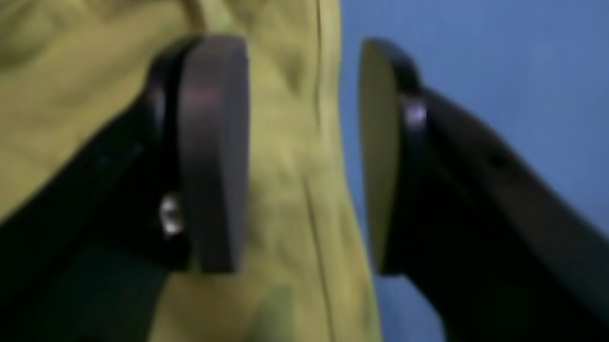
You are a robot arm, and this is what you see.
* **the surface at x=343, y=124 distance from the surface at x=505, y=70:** 2.4 in.
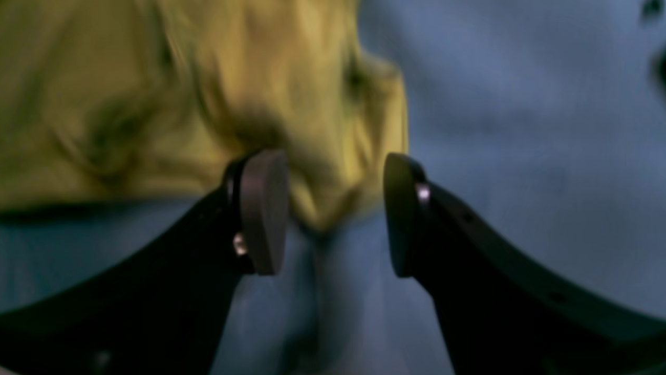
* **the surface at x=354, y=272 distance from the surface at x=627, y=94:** 6.2 in.
